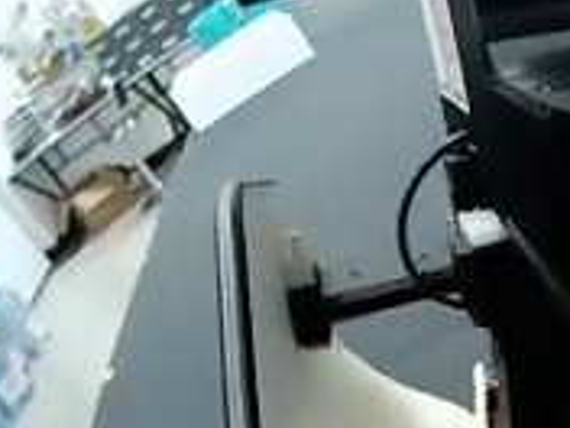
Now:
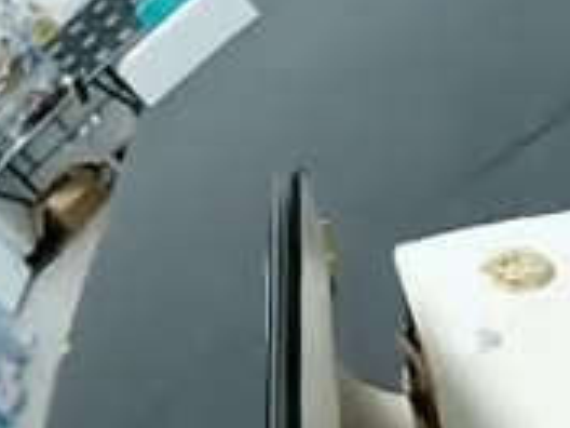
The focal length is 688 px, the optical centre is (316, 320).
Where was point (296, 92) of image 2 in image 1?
[353, 151]
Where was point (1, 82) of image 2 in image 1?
[41, 74]
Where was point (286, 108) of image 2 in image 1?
[343, 167]
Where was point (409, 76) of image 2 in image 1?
hidden
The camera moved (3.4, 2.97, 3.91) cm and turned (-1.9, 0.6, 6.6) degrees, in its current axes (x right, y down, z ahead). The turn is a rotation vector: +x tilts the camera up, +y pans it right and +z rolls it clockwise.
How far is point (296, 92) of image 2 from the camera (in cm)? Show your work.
Same point in image 1: (353, 151)
Lens distortion: too large to triangulate
Depth ≈ 74.9 cm
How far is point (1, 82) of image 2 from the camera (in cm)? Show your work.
Same point in image 1: (41, 74)
Lens distortion: too large to triangulate
Depth ≈ 502.8 cm
